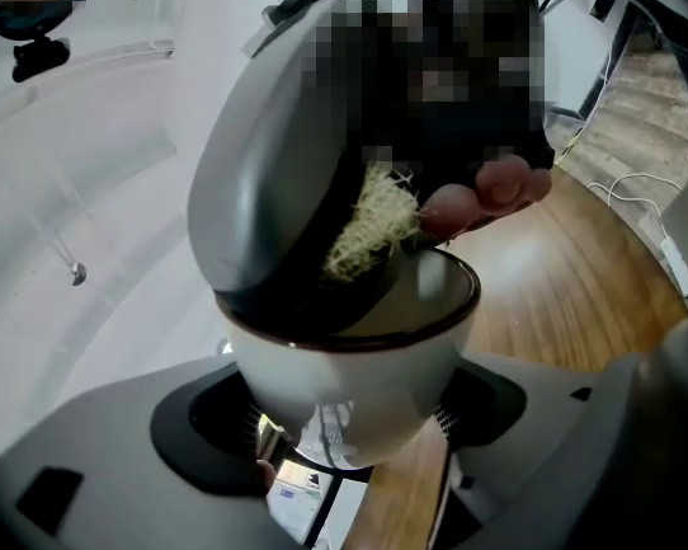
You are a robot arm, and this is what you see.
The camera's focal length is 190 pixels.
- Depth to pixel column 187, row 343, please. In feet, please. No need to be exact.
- Roughly 12 ft
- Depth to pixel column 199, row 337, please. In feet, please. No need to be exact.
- Roughly 13 ft
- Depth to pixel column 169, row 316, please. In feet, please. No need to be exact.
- Roughly 10 ft
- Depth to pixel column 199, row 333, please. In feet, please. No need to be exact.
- Roughly 13 ft
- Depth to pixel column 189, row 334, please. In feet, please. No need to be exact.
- Roughly 12 ft
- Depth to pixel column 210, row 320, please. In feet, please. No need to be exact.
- Roughly 14 ft
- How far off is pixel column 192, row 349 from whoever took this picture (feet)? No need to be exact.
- Roughly 13 ft
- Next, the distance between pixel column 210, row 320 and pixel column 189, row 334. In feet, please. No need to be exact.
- Roughly 2 ft
